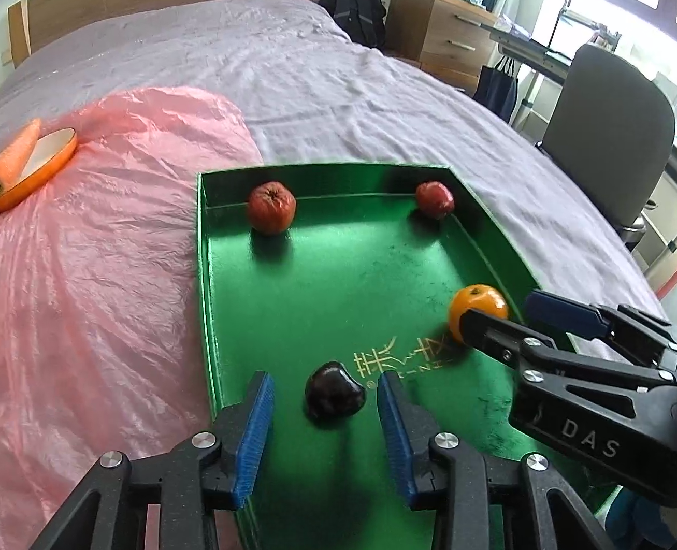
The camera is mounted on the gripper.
**Question:** Tell me which of the surface at (486,99) and the surface at (402,181) is more distant from the lens.
**Answer:** surface at (486,99)

**Question:** Of the surface at (407,66) and the surface at (363,243), is the latter farther from the camera?
**Answer:** No

**Question:** does the surface at (384,367) exceed 30 centimetres in distance from the camera
**Answer:** No

**Question:** In the actual world, the surface at (384,367) is how far from the surface at (494,61)? I need it in cm. Number only.
**Answer:** 192.4

**Question:** how far between the surface at (276,31) and the surface at (407,66)
I need it in cm. Number only.
**Answer:** 48.3

**Question:** From the camera's point of view, is the surface at (276,31) or the surface at (494,61) farther away?
**Answer:** surface at (494,61)

